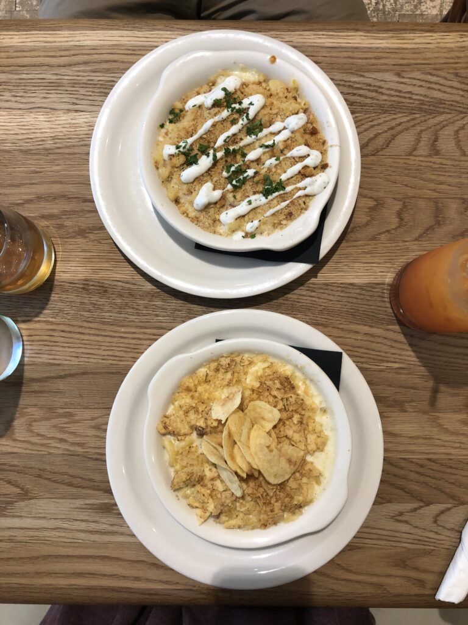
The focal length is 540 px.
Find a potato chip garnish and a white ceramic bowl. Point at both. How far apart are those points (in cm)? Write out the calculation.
Potato chip garnish: pixel (274, 456), depth ≈ 47.9 cm
White ceramic bowl: pixel (162, 468), depth ≈ 49.3 cm
Difference in the image plane ≈ 10.1 cm
Depth difference = 49.3 - 47.9 = 1.4 cm
Distance = √(difference in the image plane² + depth difference²) = √(10.1² + 1.4²) = 10.2 cm
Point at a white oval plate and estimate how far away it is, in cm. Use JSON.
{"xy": [184, 541], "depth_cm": 51.3}
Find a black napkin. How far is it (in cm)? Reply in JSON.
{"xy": [286, 256], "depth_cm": 51.6}
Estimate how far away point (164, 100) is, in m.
0.511
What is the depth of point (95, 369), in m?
0.539
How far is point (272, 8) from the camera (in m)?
0.641
